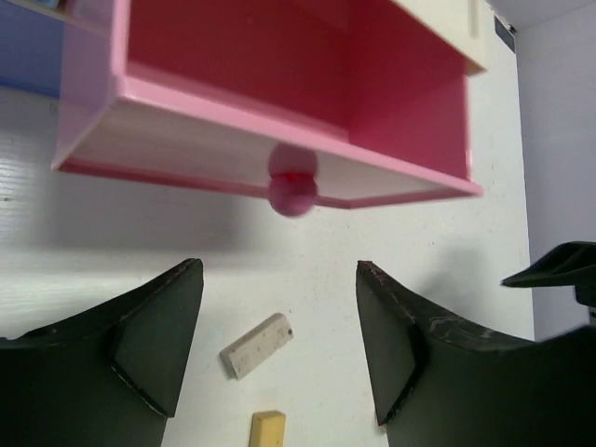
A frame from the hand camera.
Prompt: the depth at the spot at pixel x=451, y=251?
A) 47.8 centimeters
B) 11.5 centimeters
C) 23.4 centimeters
Response: A) 47.8 centimeters

Prompt: What's the distance from my viewpoint to the spot at pixel x=484, y=208?
A) 259.5 centimeters
B) 120.8 centimeters
C) 56.2 centimeters
Response: C) 56.2 centimeters

Prompt: I need to know which is nearer the camera, the spot at pixel x=440, y=285 or the spot at pixel x=33, y=166.
A) the spot at pixel x=440, y=285
B) the spot at pixel x=33, y=166
Response: B) the spot at pixel x=33, y=166

Prompt: Depth to the spot at pixel x=57, y=301, please.
A) 18.6 centimeters
B) 32.6 centimeters
C) 57.3 centimeters
D) 10.6 centimeters
Response: A) 18.6 centimeters

Prompt: Tell me: the spot at pixel x=324, y=199 or the spot at pixel x=494, y=56, which is nearer the camera?
A) the spot at pixel x=324, y=199
B) the spot at pixel x=494, y=56
Response: A) the spot at pixel x=324, y=199

Prompt: How far is it from the spot at pixel x=484, y=208 over to the spot at pixel x=451, y=251?
A) 8.8 centimeters
B) 21.5 centimeters
C) 13.8 centimeters
D) 33.6 centimeters
Response: C) 13.8 centimeters

